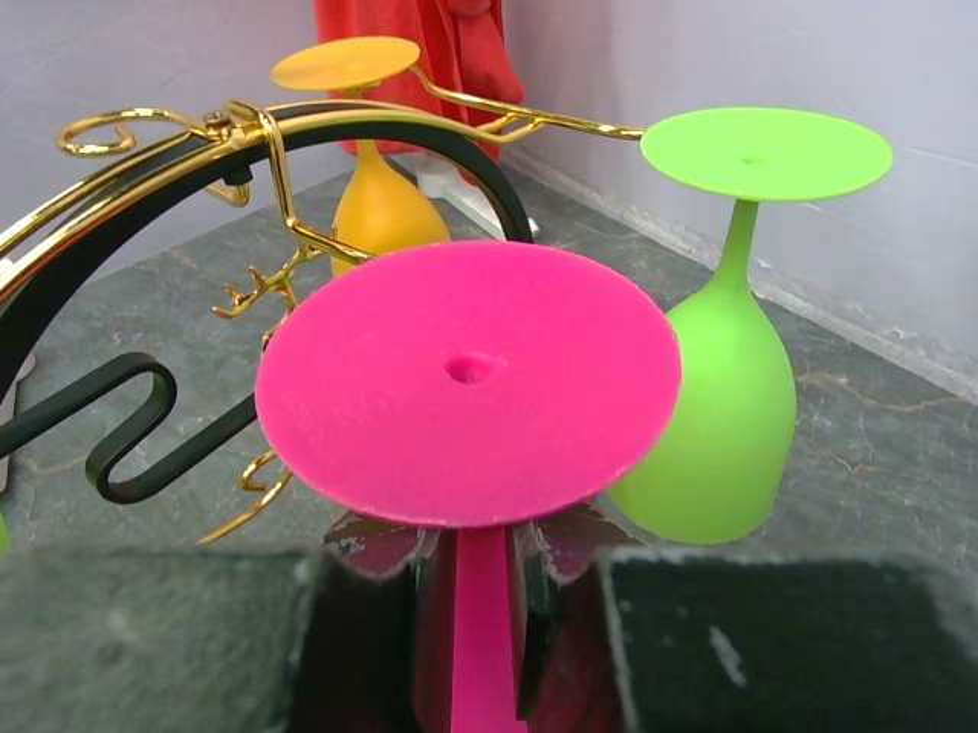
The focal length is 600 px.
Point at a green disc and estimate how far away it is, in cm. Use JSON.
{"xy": [752, 153], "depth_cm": 19.2}
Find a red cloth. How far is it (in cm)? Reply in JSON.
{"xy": [456, 34], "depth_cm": 48.3}
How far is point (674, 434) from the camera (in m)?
0.237
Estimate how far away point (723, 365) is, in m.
0.227
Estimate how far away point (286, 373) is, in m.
0.106
